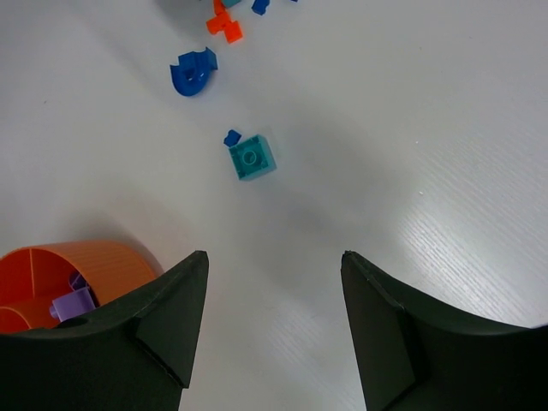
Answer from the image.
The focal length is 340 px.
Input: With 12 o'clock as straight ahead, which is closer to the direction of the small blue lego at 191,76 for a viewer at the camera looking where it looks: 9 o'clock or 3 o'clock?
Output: 9 o'clock
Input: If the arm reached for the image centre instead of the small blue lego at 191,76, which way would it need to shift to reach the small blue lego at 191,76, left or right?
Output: left
